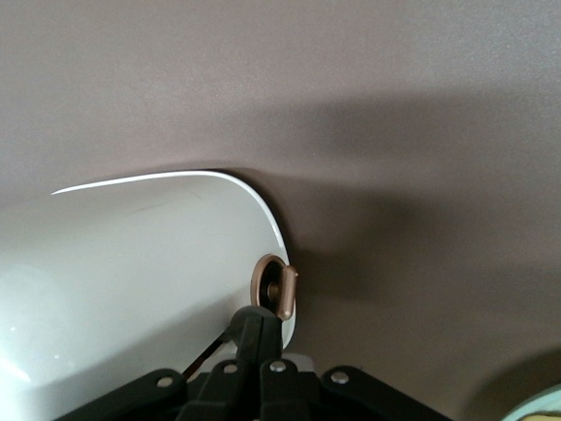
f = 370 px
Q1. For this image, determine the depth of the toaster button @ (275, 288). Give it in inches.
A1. 8.1 in.

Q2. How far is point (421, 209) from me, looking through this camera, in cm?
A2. 19.9 cm.

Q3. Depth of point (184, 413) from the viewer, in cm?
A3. 8.5 cm.

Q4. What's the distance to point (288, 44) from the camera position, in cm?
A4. 20.6 cm.

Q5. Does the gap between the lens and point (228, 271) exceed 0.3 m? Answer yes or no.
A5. No.

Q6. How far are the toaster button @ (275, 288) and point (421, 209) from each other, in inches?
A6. 3.6 in.

